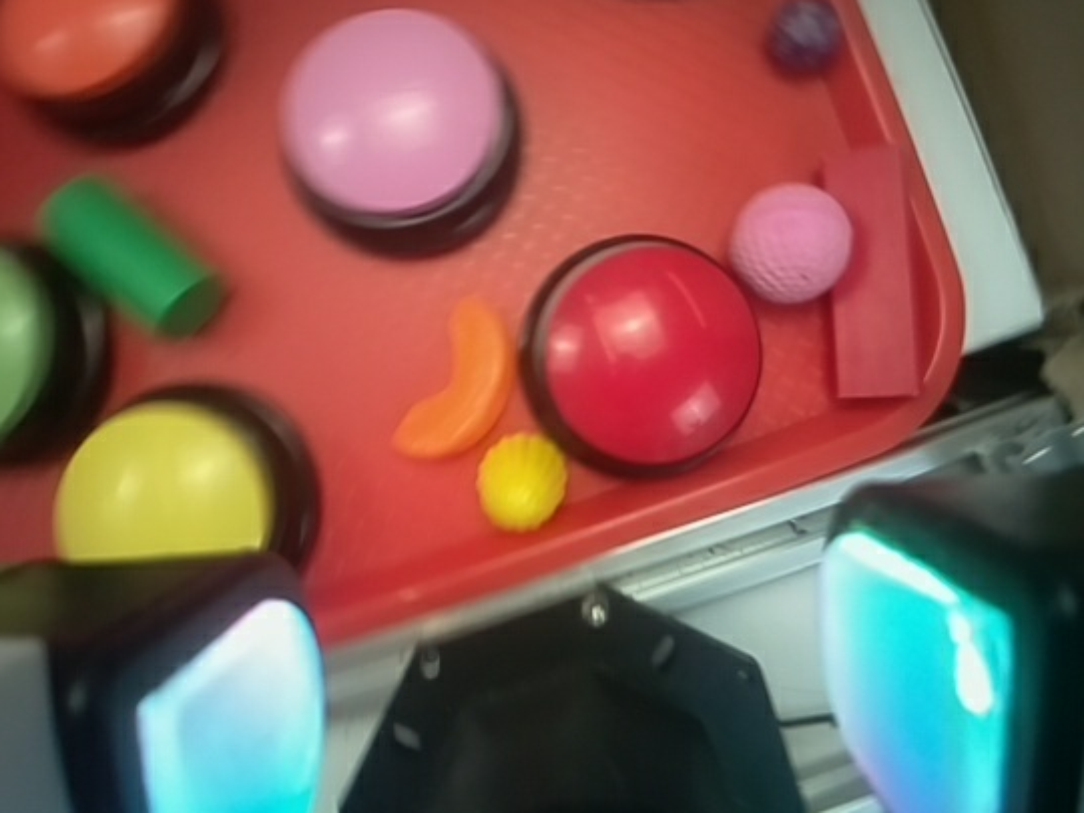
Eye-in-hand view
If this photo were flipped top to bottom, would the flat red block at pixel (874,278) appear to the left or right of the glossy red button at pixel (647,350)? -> Right.
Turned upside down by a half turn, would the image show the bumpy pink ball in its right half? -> No.
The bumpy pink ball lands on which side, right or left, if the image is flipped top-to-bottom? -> Right.
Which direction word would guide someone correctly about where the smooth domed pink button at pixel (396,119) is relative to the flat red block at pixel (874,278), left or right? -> Left.
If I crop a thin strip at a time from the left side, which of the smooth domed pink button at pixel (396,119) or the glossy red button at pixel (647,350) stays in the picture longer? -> The glossy red button.
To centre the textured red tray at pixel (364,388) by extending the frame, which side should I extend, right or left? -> Left.
